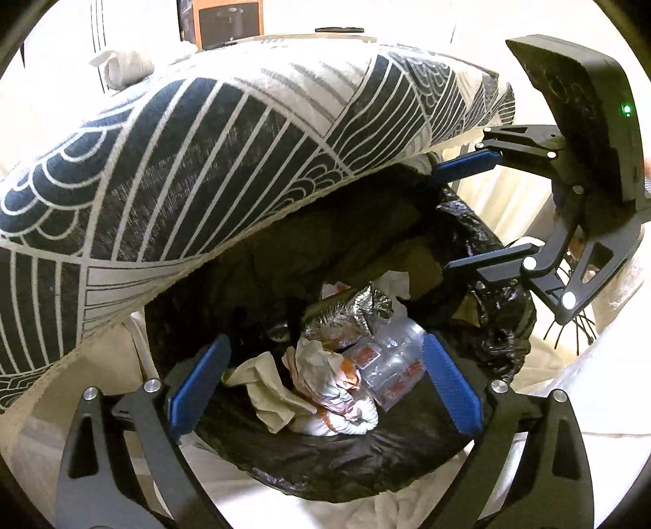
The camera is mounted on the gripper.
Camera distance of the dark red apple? Dark red apple not found.
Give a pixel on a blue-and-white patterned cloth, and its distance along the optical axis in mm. (195, 134), 61 millimetres
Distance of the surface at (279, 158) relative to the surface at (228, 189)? 23 millimetres.
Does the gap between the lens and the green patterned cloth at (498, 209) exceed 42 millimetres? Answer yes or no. Green patterned cloth not found.
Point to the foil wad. (346, 313)
